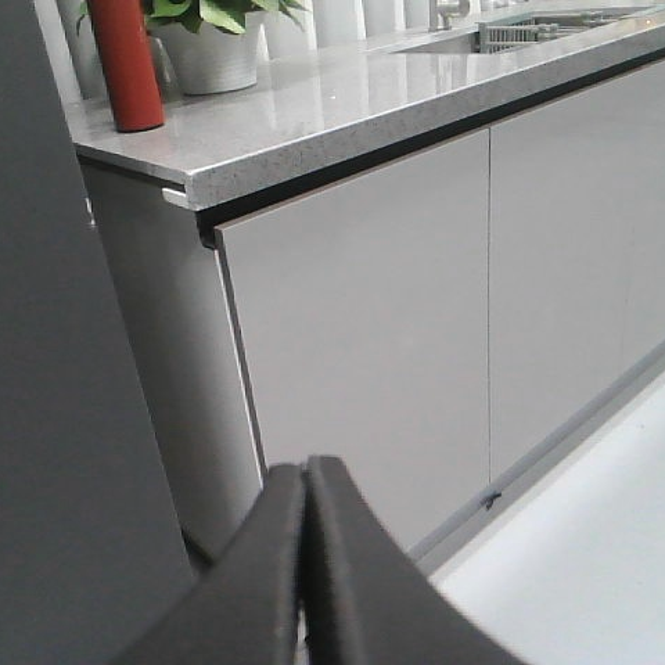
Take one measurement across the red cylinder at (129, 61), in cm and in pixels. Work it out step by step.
Actual size ≈ 6.6 cm
Endpoints: (102, 68), (151, 57)
Size in pixels = √((151 - 102)² + (68 - 57)²) = 50 px
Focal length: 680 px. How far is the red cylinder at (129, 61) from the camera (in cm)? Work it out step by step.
Depth = focal length × actual size / size in pixels = 680 × 6.6 / 50 = 89.8 cm
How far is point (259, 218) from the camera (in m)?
0.77
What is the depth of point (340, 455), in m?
0.99
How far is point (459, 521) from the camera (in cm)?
127.8
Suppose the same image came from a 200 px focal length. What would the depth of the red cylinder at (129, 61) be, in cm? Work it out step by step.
Depth = focal length × actual size / size in pixels = 200 × 6.6 / 50 = 26.4 cm
